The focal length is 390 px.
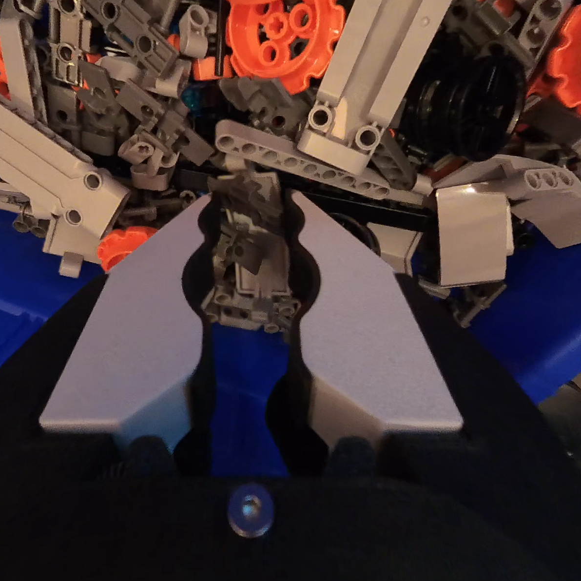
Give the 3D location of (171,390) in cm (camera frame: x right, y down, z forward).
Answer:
(-2.1, 1.6, 6.9)

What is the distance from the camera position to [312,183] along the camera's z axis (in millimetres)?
146

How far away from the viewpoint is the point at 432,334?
0.273 ft

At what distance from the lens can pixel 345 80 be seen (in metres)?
0.111

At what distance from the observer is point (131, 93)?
12.4 cm

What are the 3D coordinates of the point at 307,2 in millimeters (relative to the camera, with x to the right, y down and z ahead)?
(5, -88, 108)

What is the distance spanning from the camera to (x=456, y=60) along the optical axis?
11.8 cm

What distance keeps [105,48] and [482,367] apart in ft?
0.506

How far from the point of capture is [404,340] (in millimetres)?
81

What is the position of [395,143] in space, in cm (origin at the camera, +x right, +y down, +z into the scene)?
(3.6, -5.3, 13.6)

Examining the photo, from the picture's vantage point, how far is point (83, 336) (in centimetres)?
7.6

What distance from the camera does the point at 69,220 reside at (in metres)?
0.134

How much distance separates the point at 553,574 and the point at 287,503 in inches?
1.27

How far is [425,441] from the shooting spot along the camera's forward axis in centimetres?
6.7
